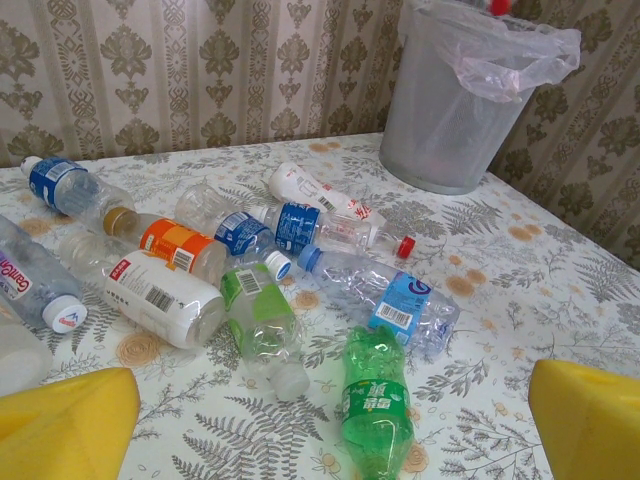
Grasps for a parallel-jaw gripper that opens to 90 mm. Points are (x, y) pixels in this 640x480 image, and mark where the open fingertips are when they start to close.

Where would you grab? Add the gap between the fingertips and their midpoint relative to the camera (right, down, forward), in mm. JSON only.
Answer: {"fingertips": [[393, 245], [415, 260]], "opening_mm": 39, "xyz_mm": [117, 17, 564]}

